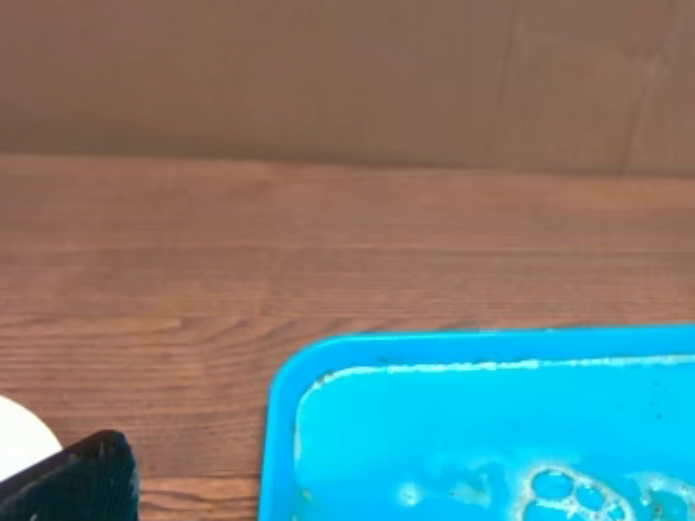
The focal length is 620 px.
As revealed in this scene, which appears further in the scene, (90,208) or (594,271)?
(90,208)

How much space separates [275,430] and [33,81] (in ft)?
1.470

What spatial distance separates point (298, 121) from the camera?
1.966 feet

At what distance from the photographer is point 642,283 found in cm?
44.5

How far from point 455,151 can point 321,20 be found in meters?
0.177

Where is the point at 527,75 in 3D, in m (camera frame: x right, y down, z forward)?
(0.171, -0.175, 0.565)

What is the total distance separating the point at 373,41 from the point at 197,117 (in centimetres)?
18.0

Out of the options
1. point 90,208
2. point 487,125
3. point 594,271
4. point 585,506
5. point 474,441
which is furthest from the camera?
point 487,125

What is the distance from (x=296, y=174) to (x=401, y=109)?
11.7cm

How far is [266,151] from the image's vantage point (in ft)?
2.029

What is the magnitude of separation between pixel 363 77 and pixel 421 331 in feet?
0.920

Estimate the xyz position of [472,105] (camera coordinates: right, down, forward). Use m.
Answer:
(0.121, -0.149, 0.583)

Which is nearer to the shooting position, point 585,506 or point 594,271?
point 585,506

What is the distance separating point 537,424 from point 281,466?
0.438ft

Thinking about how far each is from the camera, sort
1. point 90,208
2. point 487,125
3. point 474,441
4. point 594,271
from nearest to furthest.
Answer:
point 474,441 → point 594,271 → point 90,208 → point 487,125

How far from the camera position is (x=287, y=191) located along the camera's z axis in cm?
56.2

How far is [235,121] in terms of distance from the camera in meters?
0.603

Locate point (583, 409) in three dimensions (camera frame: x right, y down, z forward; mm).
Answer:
(130, 83, 330)

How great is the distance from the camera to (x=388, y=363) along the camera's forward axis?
0.358m

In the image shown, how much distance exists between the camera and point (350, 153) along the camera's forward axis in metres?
0.616

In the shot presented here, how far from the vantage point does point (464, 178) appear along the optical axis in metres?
0.599

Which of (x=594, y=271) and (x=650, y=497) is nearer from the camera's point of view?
(x=650, y=497)

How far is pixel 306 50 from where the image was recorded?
0.562 meters
